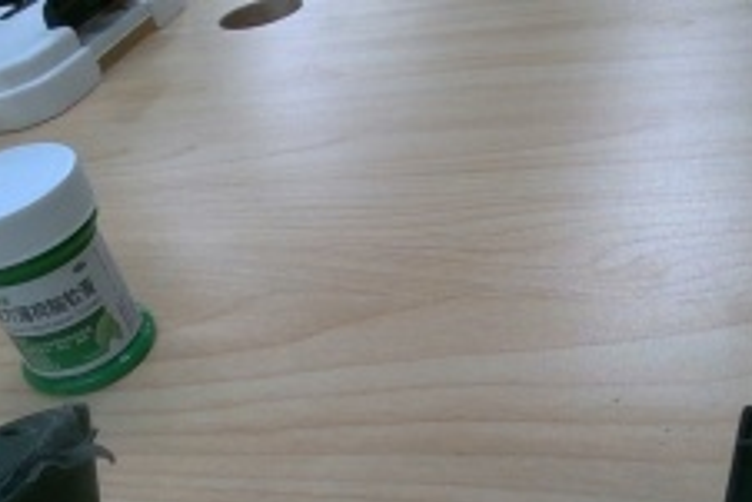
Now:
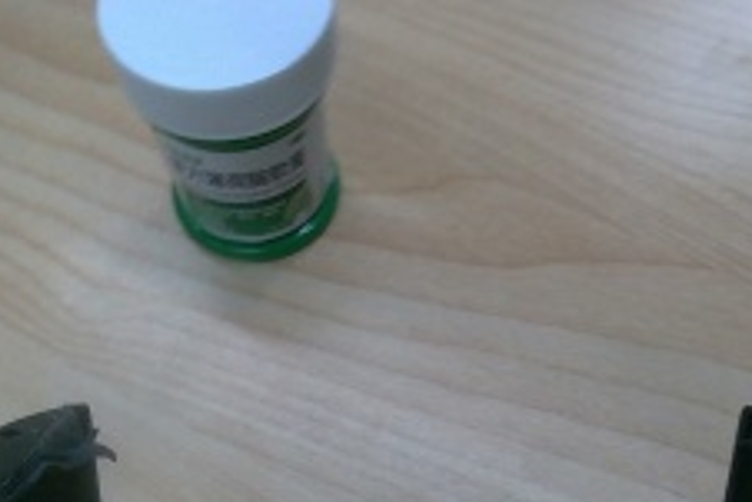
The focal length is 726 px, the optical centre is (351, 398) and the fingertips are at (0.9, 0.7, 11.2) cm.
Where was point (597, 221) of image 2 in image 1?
[360, 295]
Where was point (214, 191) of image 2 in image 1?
[27, 326]
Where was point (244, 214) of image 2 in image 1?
[60, 344]
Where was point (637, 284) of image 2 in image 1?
[398, 323]
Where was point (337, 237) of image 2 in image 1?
[154, 360]
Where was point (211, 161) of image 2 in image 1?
[14, 296]
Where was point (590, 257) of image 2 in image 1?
[358, 317]
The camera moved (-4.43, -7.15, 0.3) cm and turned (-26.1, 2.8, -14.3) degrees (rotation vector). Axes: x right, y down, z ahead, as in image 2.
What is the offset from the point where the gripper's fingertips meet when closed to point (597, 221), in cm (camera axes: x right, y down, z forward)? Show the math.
In image 1: (360, 295)
Lens distortion: small
Without the rotation = (360, 295) rotated by (26.1, -2.8, 14.3) degrees = (400, -89)
Disparity in y = -89 - 221 = -310 px
Pixels from centre = -89 - 398 = -487 px
Depth = (focal length * move down - pixels from centre * move ahead) / disparity = (726 * (-7.15) - (-487) * 0.3) / (-310) = (-5190.9 - (-146.1)) / (-310) = -5044.8 / (-310) = 16.3 cm
Right of the camera = (x - centre x) * depth / focal length = (597 - 351) * 16.3 / 726 = 5.5 cm
Down from the camera = (y - centre y) * depth / focal length = (221 - 398) * 16.3 / 726 = -4.0 cm
From the fingertips = (right, down, depth) - fingertips = (5.5, -4.0, 16.3) - (0.9, 0.7, 11.2) = (4.6, -4.7, 5.1) cm
Between the fingers? no
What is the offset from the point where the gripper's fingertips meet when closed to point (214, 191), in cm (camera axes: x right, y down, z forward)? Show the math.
In image 1: (27, 326)
Lens distortion: small
Without the rotation = (27, 326) rotated by (26.1, -2.8, 14.3) degrees = (-7, -166)
Disparity in y = -166 - 191 = -357 px
Pixels from centre = -166 - 398 = -564 px
Depth = (focal length * move down - pixels from centre * move ahead) / disparity = (726 * (-7.15) - (-564) * 0.3) / (-357) = (-5190.9 - (-169.2)) / (-357) = -5021.7 / (-357) = 14.1 cm
Right of the camera = (x - centre x) * depth / focal length = (214 - 351) * 14.1 / 726 = -2.7 cm
Down from the camera = (y - centre y) * depth / focal length = (191 - 398) * 14.1 / 726 = -4.0 cm
From the fingertips = (right, down, depth) - fingertips = (-2.7, -4.0, 14.1) - (0.9, 0.7, 11.2) = (-3.6, -4.7, 2.9) cm
Between the fingers? no
